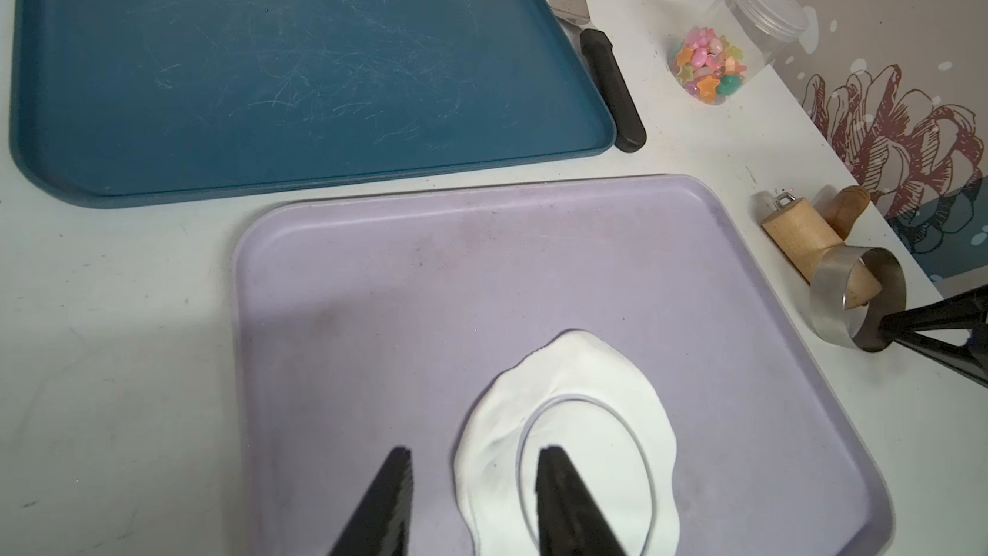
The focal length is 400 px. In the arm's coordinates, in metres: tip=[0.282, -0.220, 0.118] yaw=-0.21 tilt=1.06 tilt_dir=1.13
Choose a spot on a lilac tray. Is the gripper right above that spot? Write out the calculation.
Lilac tray: pixel (407, 290)
Where the gripper would land: (390, 478)
Error right in the image ≈ 0.000 m
Error up in the image ≈ 0.085 m
Image right, in the arm's axes = (cos(yaw), sin(yaw)) = (cos(-0.21), sin(-0.21)) = (0.978, -0.208)
Image up, in the arm's axes = (-sin(yaw), cos(yaw)) = (0.208, 0.978)
Move = error right × image right + error up × image up = 0.000 × (0.978, -0.208) + 0.085 × (0.208, 0.978) = (0.018, 0.083) m
New position = tip + move = (0.282, -0.220) + (0.018, 0.083) = (0.300, -0.137) m
Distance to move = √(0.018² + 0.083²) = 0.085 m
Lined up (within 0.02 m)? 0.085 ≥ 0.02, so no
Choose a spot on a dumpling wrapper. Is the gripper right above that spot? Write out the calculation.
Dumpling wrapper: pixel (603, 466)
Where the gripper would land: (390, 478)
Error right in the image ≈ 0.114 m
Error up in the image ≈ 0.005 m
Image right, in the arm's axes = (cos(yaw), sin(yaw)) = (cos(-0.21), sin(-0.21)) = (0.978, -0.208)
Image up, in the arm's axes = (-sin(yaw), cos(yaw)) = (0.208, 0.978)
Move = error right × image right + error up × image up = 0.114 × (0.978, -0.208) + 0.005 × (0.208, 0.978) = (0.113, -0.019) m
New position = tip + move = (0.282, -0.220) + (0.113, -0.019) = (0.395, -0.239) m
Distance to move = √(0.113² + (-0.019)²) = 0.115 m
Lined up (within 0.02 m)? 0.115 ≥ 0.02, so no
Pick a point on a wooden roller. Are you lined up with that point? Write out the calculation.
Wooden roller: pixel (798, 240)
Where the gripper would land: (390, 478)
Error right in the image ≈ 0.334 m
Error up in the image ≈ 0.169 m
Image right, in the arm's axes = (cos(yaw), sin(yaw)) = (cos(-0.21), sin(-0.21)) = (0.978, -0.208)
Image up, in the arm's axes = (-sin(yaw), cos(yaw)) = (0.208, 0.978)
Move = error right × image right + error up × image up = 0.334 × (0.978, -0.208) + 0.169 × (0.208, 0.978) = (0.362, 0.096) m
New position = tip + move = (0.282, -0.220) + (0.362, 0.096) = (0.644, -0.124) m
Distance to move = √(0.362² + 0.096²) = 0.375 m
Lined up (within 0.02 m)? 0.375 ≥ 0.02, so no
